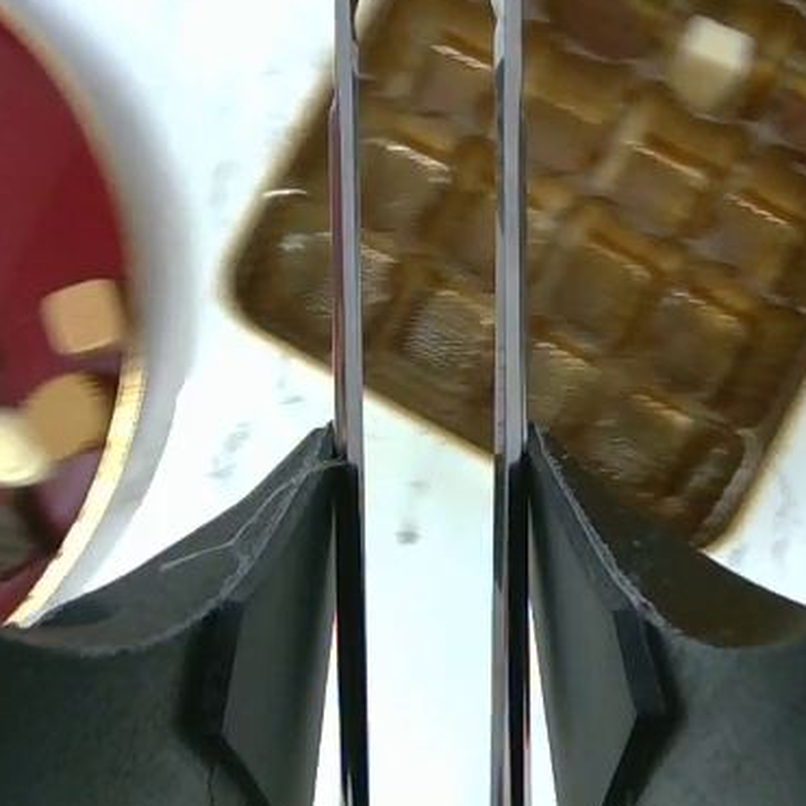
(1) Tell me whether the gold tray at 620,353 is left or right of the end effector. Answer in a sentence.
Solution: To center on the gold tray at 620,353, the arm must translate right.
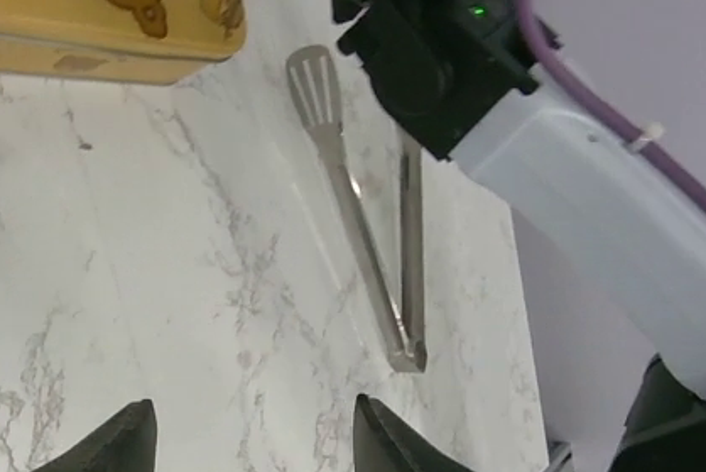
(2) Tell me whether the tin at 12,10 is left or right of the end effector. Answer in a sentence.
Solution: To center on the tin at 12,10, the arm must translate left.
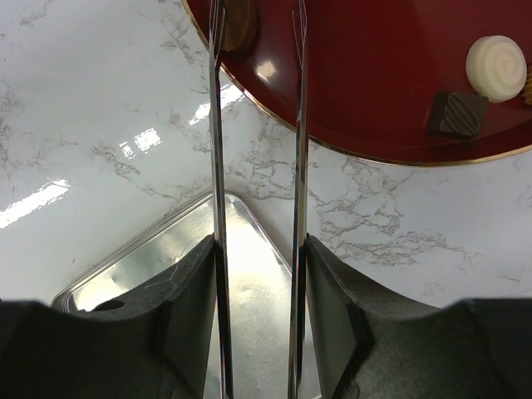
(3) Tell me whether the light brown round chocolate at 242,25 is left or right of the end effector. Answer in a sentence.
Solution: To center on the light brown round chocolate at 242,25, the arm must translate left.
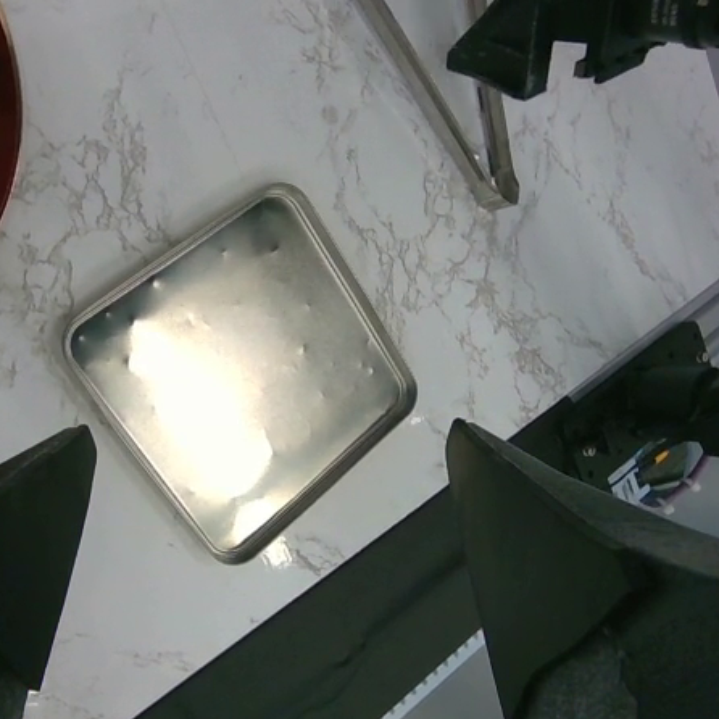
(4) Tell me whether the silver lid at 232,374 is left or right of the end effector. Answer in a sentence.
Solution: To center on the silver lid at 232,374, the arm must translate left.
